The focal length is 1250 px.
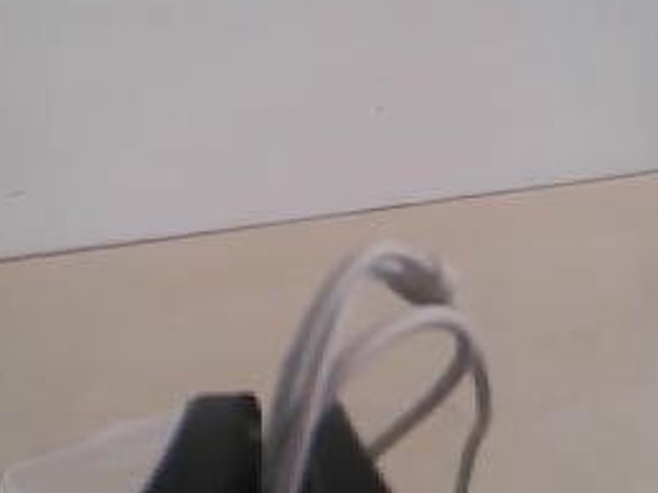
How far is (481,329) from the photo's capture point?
713 mm

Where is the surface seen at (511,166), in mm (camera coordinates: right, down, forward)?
(117, -52, 807)

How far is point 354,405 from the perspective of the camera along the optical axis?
0.634 meters

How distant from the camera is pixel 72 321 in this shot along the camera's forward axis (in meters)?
0.613

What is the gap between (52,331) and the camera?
604 mm

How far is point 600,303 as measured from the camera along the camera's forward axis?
769 millimetres

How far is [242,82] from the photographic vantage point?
0.624m

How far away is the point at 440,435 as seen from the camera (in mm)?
638

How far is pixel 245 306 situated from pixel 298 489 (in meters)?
0.567

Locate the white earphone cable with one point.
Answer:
(402, 273)

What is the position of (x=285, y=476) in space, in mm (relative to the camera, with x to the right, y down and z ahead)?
(-3, 18, 100)

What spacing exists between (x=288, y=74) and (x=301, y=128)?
0.144ft

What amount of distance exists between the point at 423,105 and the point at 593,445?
8.11 inches

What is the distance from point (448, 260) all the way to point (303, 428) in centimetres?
64.7

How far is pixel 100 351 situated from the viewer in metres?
0.605

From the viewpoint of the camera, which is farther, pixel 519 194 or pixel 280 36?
pixel 519 194
